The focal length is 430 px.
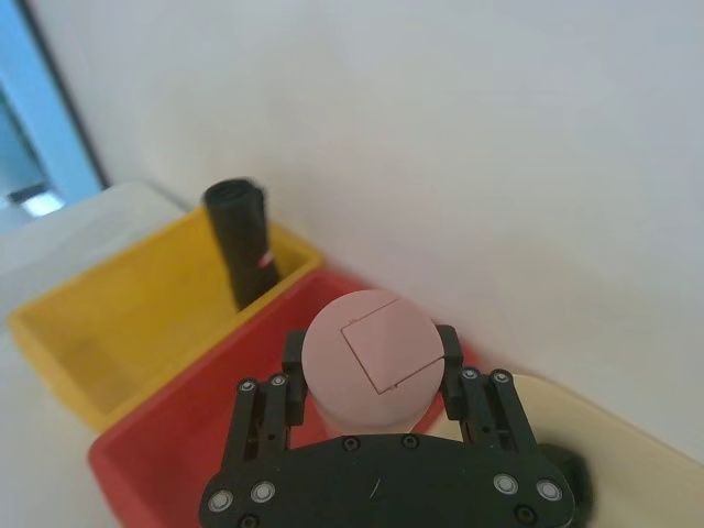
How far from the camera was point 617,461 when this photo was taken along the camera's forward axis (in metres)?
0.298

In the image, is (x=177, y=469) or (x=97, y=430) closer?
(x=97, y=430)

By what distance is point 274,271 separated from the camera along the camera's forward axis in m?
0.409

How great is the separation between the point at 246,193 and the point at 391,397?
250mm

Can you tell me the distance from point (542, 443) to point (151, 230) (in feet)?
1.706

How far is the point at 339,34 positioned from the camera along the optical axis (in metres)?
0.294

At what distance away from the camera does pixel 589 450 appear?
30.9 cm

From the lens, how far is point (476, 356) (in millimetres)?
348

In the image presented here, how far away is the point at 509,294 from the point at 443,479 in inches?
9.00

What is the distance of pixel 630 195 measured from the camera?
0.733ft

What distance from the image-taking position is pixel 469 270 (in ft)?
1.067

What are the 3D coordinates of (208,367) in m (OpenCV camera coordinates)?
(-0.116, 0.083, 0.344)

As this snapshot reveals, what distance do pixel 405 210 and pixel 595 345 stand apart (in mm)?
164

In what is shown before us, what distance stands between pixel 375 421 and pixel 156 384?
0.244m

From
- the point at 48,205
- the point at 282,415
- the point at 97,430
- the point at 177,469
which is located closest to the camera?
the point at 282,415

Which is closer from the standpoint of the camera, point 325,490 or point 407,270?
point 325,490

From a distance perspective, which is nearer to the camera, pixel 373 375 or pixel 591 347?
pixel 373 375

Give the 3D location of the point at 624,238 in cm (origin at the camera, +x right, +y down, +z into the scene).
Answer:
(15.0, -1.4, 23.7)

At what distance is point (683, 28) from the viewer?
175mm

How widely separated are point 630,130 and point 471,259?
13.6 centimetres

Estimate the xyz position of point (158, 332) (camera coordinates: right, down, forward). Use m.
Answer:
(-0.206, 0.073, 0.453)

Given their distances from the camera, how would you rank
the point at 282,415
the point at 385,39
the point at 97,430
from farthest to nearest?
the point at 97,430
the point at 385,39
the point at 282,415

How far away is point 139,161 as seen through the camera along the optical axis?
66.2cm
